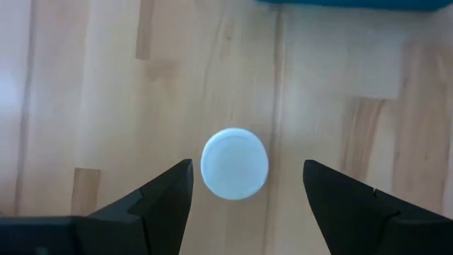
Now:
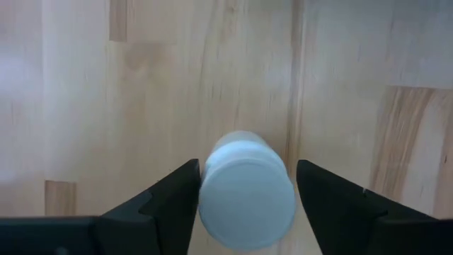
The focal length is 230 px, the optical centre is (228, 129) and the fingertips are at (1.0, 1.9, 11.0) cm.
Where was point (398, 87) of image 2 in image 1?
[358, 97]
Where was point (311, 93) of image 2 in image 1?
[289, 100]
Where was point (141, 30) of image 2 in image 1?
[159, 51]
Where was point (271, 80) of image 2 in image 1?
[258, 91]
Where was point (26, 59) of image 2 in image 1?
[69, 71]
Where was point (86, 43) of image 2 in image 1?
[117, 60]
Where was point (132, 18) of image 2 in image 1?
[154, 42]
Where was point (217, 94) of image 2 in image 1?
[216, 101]
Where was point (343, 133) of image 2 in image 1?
[316, 131]
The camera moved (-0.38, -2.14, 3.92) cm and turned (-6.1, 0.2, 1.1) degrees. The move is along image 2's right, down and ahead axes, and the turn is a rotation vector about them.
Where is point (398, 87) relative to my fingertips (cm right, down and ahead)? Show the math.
Same point in image 1: (358, 97)
Lens distortion: small
Corrected for the turn = (358, 97) rotated by (6.1, -0.2, -1.1) degrees = (359, 69)
Shift in x = 359 - 398 = -39 px
Pixels from centre = 359 - 228 = 131 px
Depth = (focal length * move right - pixels from centre * move ahead) / shift = (230 * (-0.38) - 131 * 3.92) / (-39) = (-87.4 - 513.52) / (-39) = -600.92 / (-39) = 15.4 cm
Right of the camera ~ 11.6 cm
Down from the camera ~ -2.9 cm
Offset = (right, down, depth) - fingertips = (11.6, -2.9, 15.4) - (1.0, 1.9, 11.0) = (10.6, -4.8, 4.4) cm
Between the fingers? no
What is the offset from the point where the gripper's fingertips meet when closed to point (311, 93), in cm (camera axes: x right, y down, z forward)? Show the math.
Same point in image 1: (289, 100)
Lens distortion: small
Corrected for the turn = (289, 100) rotated by (6.1, -0.2, -1.1) degrees = (289, 74)
Shift in x = 289 - 311 = -22 px
Pixels from centre = 289 - 228 = 61 px
Depth = (focal length * move right - pixels from centre * move ahead) / shift = (230 * (-0.38) - 61 * 3.92) / (-22) = (-87.4 - 239.12) / (-22) = -326.52 / (-22) = 14.8 cm
Right of the camera = (x - centre x) * depth / focal length = (311 - 228) * 14.8 / 230 = 5.3 cm
Down from the camera = (y - centre y) * depth / focal length = (93 - 129) * 14.8 / 230 = -2.3 cm
Offset = (right, down, depth) - fingertips = (5.3, -2.3, 14.8) - (1.0, 1.9, 11.0) = (4.3, -4.2, 3.8) cm
Between the fingers? no
